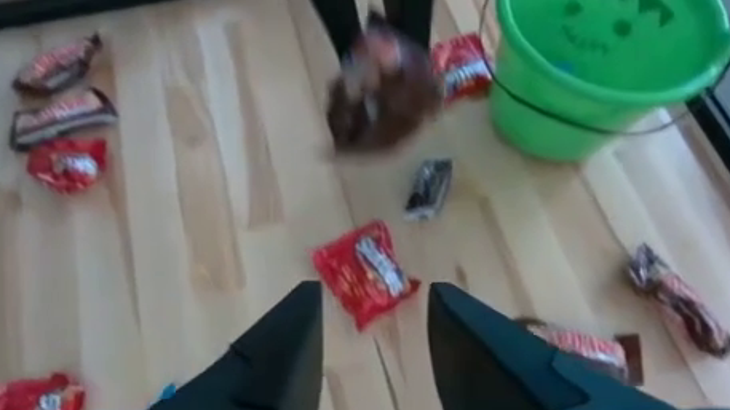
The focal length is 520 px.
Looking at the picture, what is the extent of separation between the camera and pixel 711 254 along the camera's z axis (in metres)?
0.453

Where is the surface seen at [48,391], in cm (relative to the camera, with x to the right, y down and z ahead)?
(-22.9, 13.5, 35.8)

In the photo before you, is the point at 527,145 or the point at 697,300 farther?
the point at 527,145

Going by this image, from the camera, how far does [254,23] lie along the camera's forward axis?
0.541 m

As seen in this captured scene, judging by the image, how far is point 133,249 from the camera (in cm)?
42.2

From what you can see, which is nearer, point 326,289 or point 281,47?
point 326,289

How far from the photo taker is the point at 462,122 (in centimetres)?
50.0

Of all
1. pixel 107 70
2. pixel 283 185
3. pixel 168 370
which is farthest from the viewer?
pixel 107 70

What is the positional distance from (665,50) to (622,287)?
19.7 cm

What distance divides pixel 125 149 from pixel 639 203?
0.464 metres

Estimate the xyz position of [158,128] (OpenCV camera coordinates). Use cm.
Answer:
(-19.2, -7.1, 47.7)

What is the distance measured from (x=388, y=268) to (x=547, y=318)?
133mm

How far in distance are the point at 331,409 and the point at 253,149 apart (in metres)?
0.236

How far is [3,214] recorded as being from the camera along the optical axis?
16.85 inches

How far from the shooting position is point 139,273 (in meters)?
0.413

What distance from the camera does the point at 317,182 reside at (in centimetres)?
46.1

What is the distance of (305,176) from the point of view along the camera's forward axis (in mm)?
464

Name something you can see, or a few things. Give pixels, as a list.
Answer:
- bar [380, 83]
